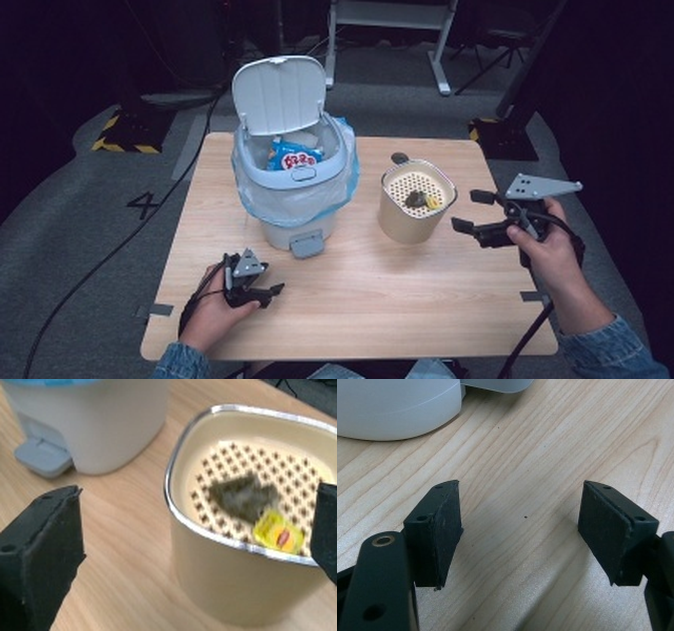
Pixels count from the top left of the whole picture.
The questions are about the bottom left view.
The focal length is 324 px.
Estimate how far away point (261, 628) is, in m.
0.281
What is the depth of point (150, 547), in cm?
33.2
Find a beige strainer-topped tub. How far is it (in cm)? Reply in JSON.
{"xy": [239, 583], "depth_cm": 21.7}
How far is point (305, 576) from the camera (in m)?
0.197
